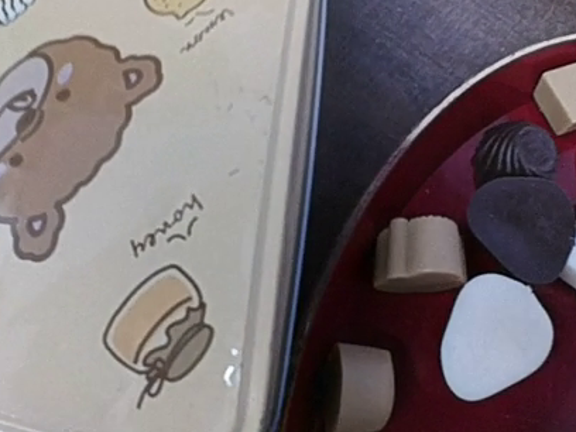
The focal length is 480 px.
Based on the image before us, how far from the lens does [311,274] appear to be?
0.14 meters

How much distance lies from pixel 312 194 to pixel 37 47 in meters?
0.09

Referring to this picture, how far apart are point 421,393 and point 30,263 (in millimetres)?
108

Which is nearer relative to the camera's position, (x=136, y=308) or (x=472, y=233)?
(x=136, y=308)

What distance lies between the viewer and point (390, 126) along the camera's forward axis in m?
0.16

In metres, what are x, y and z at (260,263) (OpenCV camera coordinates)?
(-0.005, 0.008, 0.084)

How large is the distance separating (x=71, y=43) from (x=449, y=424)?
5.76 inches

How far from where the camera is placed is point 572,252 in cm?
12.2

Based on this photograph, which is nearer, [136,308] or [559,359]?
[136,308]

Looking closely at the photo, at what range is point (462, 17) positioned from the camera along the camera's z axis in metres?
0.17

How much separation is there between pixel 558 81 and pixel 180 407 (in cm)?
14.9

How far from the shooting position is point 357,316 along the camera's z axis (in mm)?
135

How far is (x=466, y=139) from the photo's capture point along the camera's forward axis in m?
0.15

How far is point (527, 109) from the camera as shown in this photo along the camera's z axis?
15.3 centimetres

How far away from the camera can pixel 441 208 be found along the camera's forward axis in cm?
14.4

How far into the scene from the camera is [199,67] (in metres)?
0.10

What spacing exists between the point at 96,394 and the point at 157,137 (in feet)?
0.17

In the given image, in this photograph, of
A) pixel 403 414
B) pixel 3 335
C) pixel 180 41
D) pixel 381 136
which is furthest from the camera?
pixel 381 136

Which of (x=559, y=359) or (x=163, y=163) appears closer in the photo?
(x=163, y=163)

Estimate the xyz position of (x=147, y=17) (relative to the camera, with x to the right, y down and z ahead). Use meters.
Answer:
(-0.035, -0.049, 0.108)

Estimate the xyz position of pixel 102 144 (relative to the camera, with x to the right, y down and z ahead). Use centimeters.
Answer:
(-3.9, -1.5, 9.5)

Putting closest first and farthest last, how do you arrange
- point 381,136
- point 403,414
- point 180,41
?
point 180,41
point 403,414
point 381,136
